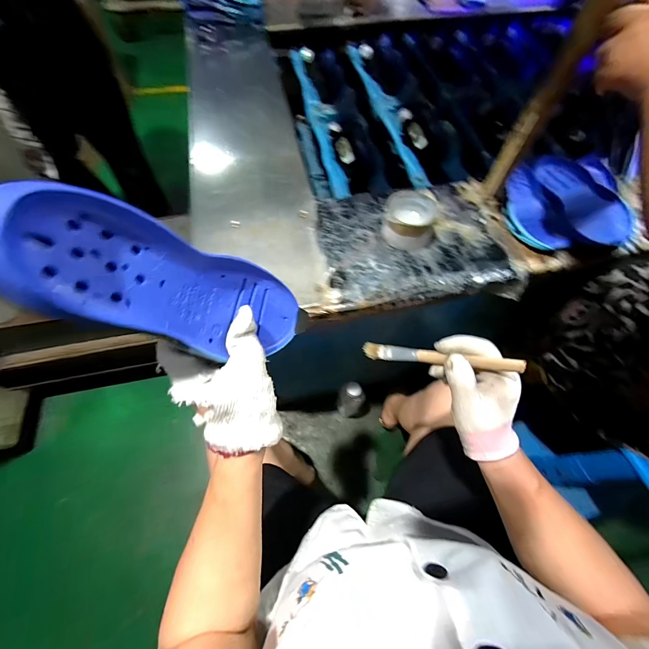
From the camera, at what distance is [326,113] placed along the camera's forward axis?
729mm

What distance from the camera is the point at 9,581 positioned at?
2.913 feet

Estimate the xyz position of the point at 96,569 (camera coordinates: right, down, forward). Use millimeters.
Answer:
(-759, 816, 1013)

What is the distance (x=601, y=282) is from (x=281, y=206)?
0.550 m

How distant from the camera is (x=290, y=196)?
1.843ft

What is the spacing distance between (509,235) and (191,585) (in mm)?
627

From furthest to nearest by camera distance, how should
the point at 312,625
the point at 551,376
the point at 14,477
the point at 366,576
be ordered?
the point at 14,477, the point at 551,376, the point at 366,576, the point at 312,625

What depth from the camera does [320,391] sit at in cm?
101.5

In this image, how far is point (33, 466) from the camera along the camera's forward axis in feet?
3.159

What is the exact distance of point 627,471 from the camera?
0.490 m

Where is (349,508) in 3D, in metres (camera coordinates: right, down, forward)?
(0.033, 0.245, 0.404)

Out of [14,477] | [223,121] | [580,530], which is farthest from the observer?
[14,477]

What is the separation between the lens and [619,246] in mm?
484

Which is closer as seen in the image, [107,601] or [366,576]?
[366,576]

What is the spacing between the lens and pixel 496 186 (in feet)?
1.593

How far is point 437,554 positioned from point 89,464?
1344 mm

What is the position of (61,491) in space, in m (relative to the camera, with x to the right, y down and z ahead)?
(-0.894, 0.566, 1.034)

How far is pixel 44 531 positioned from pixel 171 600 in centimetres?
114.0

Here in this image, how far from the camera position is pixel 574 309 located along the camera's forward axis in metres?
0.516

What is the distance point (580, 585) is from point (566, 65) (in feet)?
1.745

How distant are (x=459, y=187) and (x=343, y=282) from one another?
30.6 cm

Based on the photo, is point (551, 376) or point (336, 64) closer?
point (551, 376)

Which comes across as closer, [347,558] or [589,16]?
[347,558]
